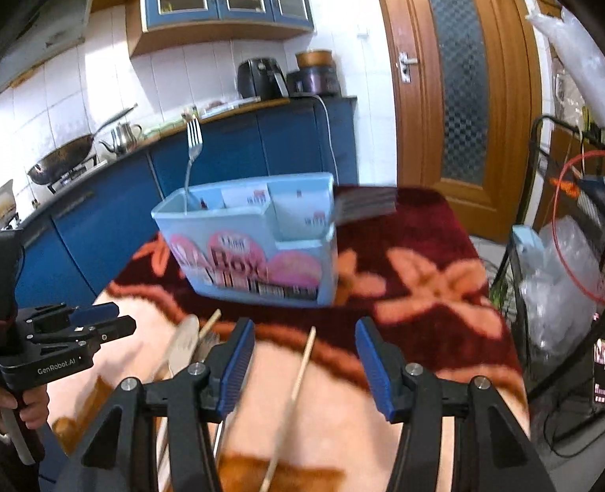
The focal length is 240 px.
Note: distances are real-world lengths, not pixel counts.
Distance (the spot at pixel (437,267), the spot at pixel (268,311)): 0.203 m
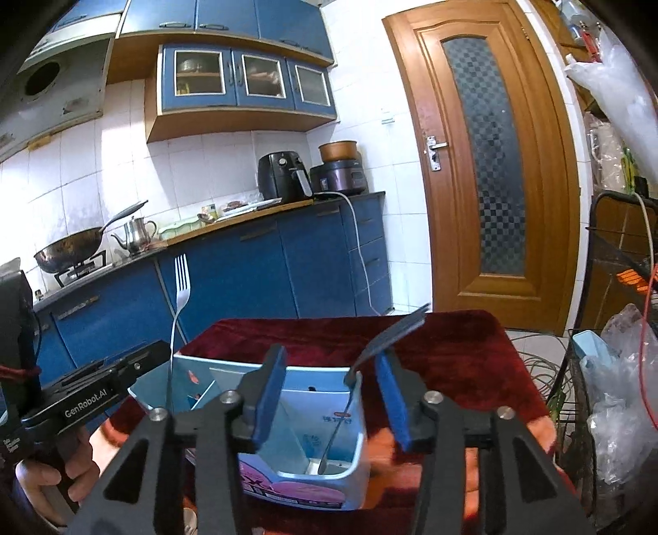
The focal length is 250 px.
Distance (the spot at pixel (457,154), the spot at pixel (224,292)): 1.173 m
